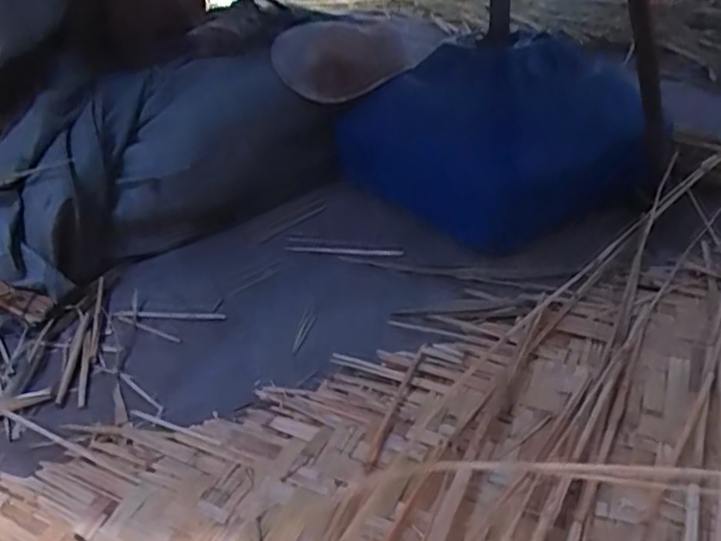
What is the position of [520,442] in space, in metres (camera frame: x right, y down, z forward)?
(0.155, 0.166, 0.617)

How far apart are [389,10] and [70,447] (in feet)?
6.498

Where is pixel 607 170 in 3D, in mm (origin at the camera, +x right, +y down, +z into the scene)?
(358, -145, 927)

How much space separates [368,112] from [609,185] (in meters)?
0.392

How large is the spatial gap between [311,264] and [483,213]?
0.870ft

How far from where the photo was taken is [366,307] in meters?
0.818

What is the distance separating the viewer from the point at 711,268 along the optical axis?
0.796 m

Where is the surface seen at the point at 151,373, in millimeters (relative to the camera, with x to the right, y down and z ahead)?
(-256, 126, 786)

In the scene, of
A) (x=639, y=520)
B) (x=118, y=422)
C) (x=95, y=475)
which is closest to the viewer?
(x=639, y=520)

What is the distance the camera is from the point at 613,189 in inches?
35.91

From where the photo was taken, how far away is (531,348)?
2.308 feet

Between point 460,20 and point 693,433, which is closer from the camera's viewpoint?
point 693,433

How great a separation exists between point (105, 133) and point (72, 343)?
11.23 inches

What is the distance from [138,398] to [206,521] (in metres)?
0.224

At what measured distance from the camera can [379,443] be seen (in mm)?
628

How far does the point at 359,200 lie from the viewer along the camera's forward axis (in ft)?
3.422

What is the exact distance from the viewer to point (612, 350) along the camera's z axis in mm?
687

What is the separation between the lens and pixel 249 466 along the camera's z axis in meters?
0.619

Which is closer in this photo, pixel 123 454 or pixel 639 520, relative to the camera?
pixel 639 520

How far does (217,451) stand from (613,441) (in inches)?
15.10

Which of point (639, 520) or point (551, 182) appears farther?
point (551, 182)

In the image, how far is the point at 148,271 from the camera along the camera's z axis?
97.8 cm

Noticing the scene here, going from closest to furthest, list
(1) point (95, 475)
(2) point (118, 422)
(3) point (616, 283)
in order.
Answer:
(1) point (95, 475) → (2) point (118, 422) → (3) point (616, 283)
